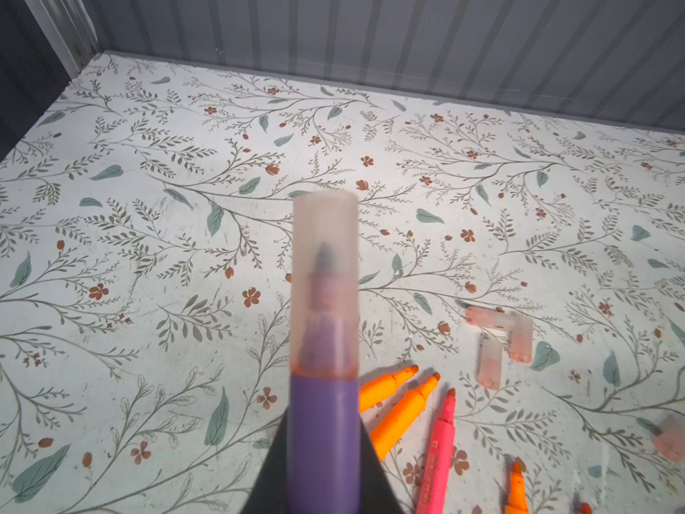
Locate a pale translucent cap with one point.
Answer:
(326, 285)

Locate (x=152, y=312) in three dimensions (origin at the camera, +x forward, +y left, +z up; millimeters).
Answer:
(228, 159, -44)

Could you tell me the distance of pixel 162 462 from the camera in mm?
183

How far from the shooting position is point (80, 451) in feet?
0.582

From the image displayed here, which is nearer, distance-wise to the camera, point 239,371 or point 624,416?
point 239,371

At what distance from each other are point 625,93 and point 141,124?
716 mm

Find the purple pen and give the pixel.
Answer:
[323,436]

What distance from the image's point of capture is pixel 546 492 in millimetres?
217

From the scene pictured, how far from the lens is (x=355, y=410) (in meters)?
0.059

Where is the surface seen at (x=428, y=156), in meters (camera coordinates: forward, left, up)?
(0.382, -0.109, 0.120)

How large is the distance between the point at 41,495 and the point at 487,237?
0.414 metres

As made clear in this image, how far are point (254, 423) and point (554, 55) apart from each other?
1.938ft

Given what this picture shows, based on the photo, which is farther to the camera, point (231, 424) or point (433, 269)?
point (433, 269)

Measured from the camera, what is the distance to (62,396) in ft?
0.621

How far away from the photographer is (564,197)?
382mm

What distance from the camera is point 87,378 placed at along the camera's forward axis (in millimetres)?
198

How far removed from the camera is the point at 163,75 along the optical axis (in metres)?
0.387

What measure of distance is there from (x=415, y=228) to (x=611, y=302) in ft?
0.668

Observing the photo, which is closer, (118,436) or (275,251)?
(118,436)
